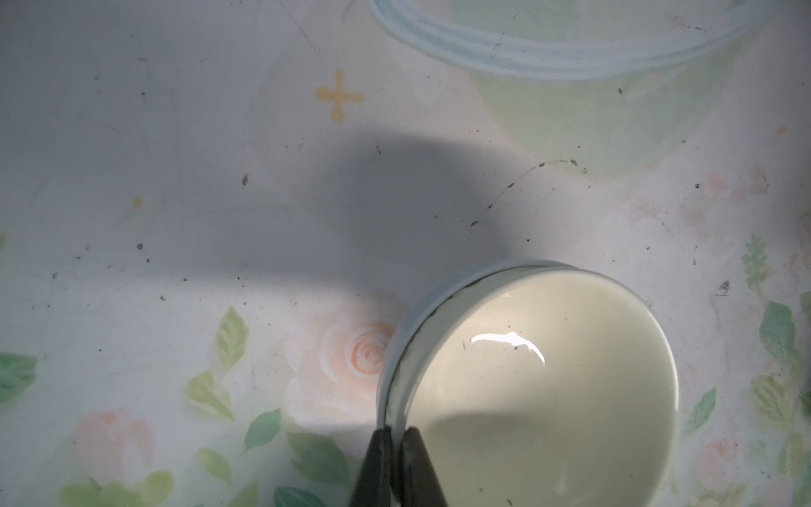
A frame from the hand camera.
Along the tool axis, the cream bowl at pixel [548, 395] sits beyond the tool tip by 3.5 centimetres.
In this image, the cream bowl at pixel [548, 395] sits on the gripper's right.
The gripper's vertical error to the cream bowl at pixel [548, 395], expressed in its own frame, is 2.5 centimetres down.
